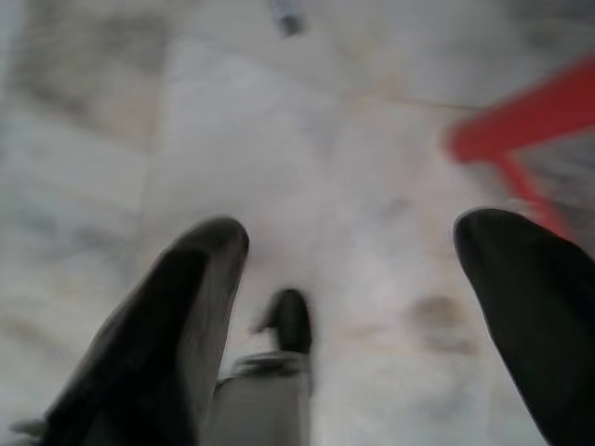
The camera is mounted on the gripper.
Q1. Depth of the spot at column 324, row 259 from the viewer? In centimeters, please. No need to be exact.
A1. 63cm

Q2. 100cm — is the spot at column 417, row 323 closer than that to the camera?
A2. yes

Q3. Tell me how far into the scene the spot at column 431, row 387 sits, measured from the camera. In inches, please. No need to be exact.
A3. 24in

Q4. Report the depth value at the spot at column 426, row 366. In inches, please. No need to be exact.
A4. 24in

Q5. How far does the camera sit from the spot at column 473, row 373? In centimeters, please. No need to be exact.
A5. 61cm

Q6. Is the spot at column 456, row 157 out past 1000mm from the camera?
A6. no

